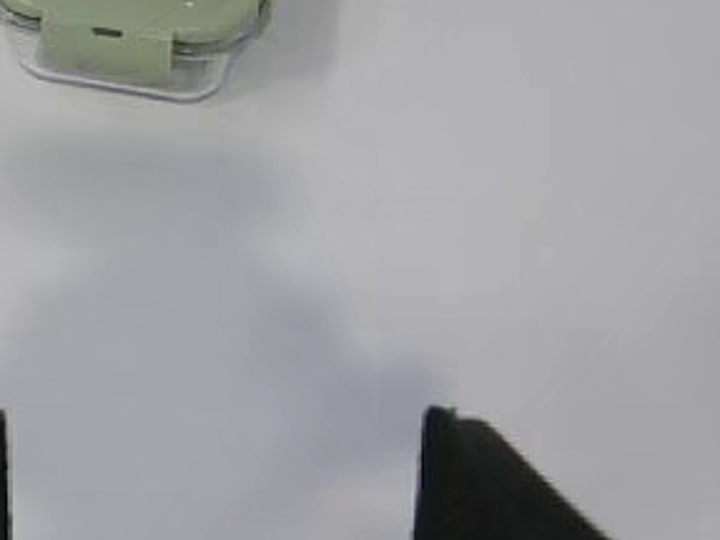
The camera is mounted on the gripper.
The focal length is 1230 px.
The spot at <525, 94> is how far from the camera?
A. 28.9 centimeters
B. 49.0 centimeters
B
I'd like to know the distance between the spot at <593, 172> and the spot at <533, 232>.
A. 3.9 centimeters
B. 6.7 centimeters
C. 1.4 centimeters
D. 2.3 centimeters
A
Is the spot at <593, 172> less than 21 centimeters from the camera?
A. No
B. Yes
A
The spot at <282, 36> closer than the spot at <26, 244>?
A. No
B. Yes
A
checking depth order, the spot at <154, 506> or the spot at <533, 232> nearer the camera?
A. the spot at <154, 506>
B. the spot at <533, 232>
A
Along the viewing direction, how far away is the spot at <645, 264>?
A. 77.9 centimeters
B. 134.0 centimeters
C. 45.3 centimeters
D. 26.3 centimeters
C
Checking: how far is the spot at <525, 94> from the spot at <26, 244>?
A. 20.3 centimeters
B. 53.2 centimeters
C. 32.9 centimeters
A
